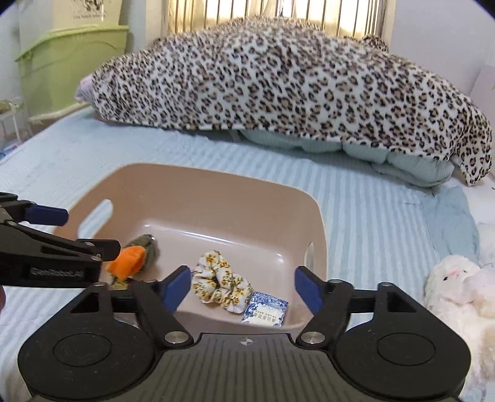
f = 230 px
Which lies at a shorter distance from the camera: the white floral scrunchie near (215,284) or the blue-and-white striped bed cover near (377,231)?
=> white floral scrunchie
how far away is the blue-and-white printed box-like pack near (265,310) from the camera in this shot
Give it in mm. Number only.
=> 261
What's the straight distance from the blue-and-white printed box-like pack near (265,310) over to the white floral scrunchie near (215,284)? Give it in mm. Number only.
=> 69
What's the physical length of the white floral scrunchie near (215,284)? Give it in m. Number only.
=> 0.083
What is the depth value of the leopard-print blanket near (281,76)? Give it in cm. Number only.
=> 49.6
